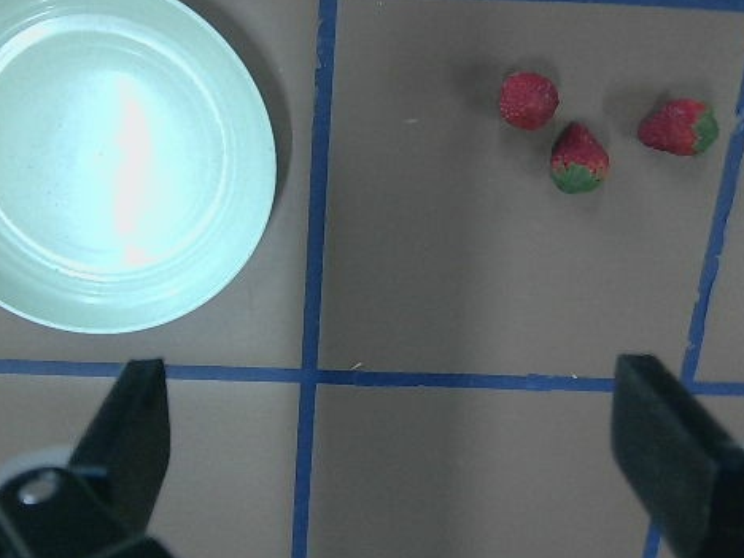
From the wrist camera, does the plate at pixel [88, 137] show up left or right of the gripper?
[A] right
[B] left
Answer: B
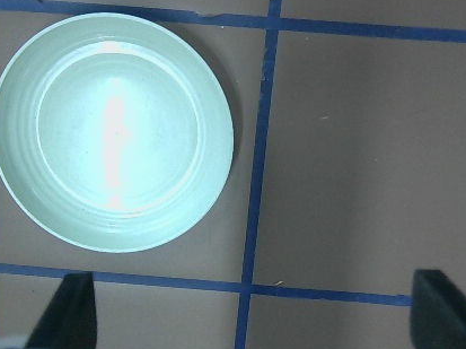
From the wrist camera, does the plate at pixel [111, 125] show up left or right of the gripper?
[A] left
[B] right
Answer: A
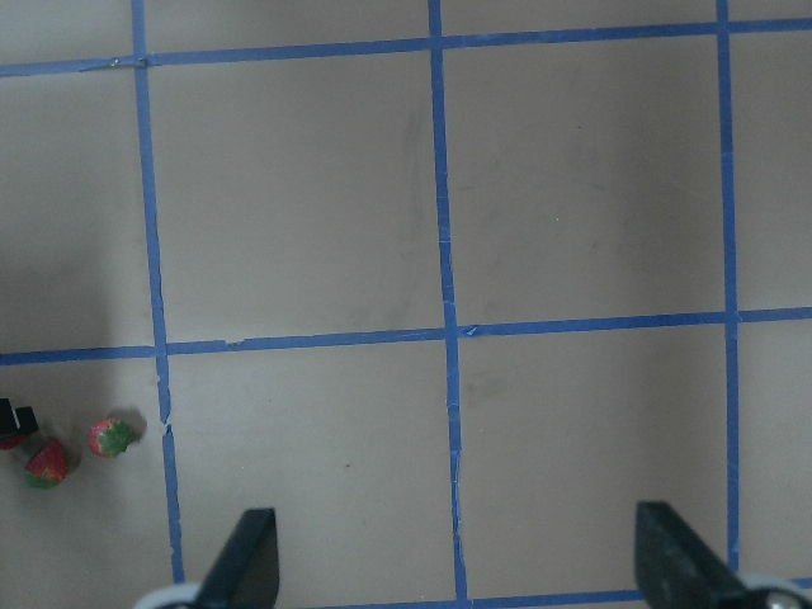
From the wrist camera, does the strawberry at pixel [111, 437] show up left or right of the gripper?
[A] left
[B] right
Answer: A
